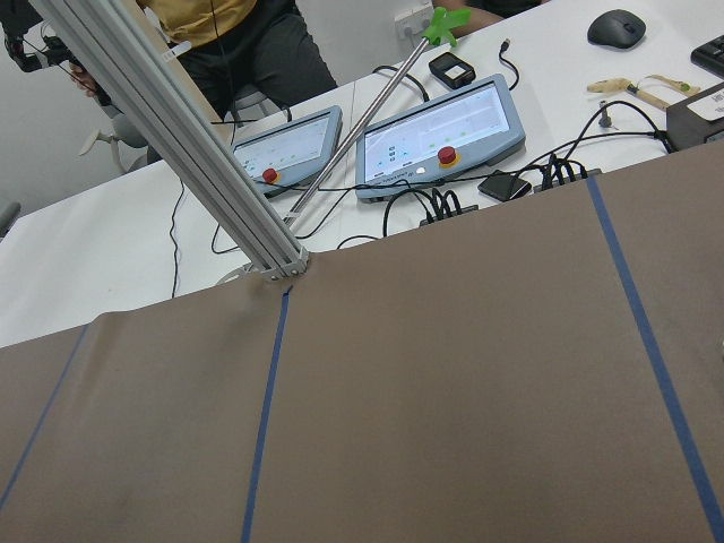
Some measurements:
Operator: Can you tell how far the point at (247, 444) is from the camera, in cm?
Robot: 57.4 centimetres
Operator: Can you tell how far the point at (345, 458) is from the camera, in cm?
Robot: 51.2 centimetres
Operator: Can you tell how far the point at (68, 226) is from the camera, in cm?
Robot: 144.7 centimetres
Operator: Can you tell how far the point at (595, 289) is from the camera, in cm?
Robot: 51.5 centimetres
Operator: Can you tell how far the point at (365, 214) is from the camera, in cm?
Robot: 91.6 centimetres
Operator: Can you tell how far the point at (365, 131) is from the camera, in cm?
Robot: 103.3 centimetres
